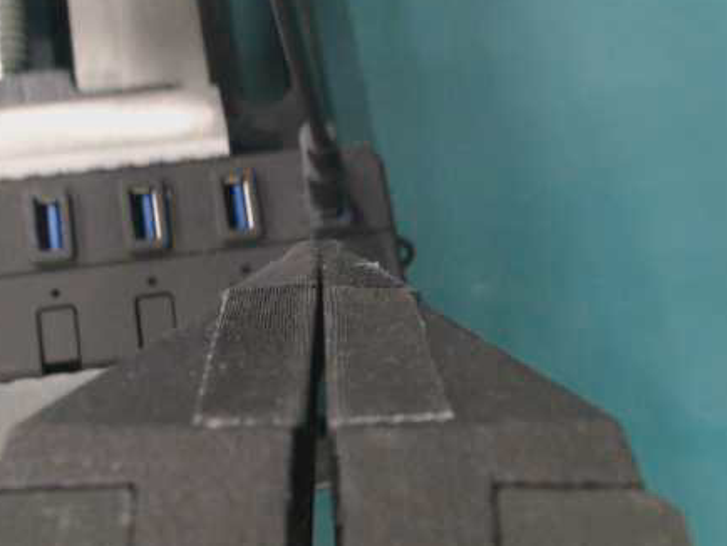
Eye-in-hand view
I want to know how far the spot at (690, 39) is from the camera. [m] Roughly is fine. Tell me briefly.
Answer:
Roughly 0.34 m from the viewpoint.
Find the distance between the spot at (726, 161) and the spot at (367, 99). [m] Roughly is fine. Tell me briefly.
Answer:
Looks like 0.11 m.
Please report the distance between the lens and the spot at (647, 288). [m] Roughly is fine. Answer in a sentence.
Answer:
It's 0.31 m away.
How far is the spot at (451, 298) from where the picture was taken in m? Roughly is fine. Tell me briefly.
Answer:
Around 0.30 m.
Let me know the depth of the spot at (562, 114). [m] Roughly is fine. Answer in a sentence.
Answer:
It's about 0.33 m away.
